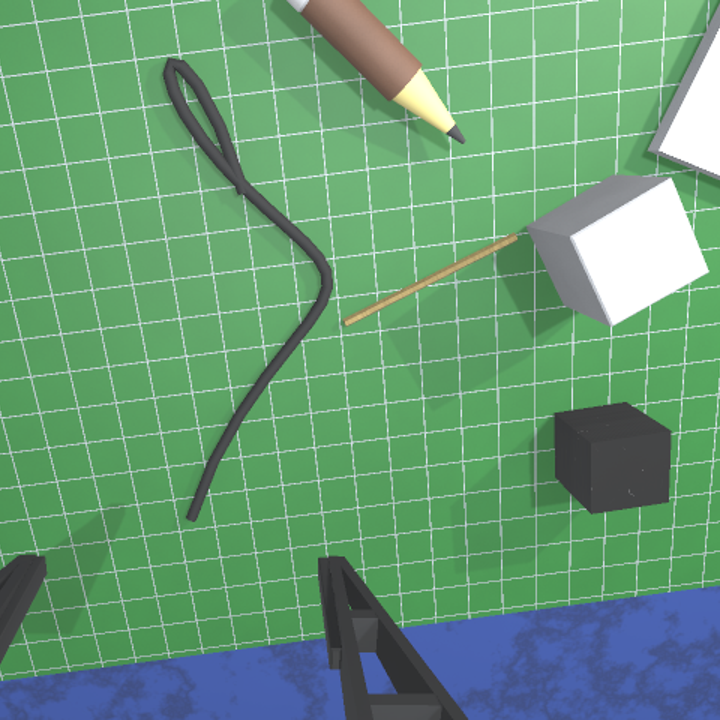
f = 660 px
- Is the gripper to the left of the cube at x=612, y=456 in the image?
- yes
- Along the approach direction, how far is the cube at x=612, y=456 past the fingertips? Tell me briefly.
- About 13.1 cm, forward only.
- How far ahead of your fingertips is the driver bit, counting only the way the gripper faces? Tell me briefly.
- Close to 16.1 cm.
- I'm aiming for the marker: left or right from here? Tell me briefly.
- Right!
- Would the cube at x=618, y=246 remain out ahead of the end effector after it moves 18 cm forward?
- no
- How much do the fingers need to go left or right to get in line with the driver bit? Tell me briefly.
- About 9.3 cm right, I think.
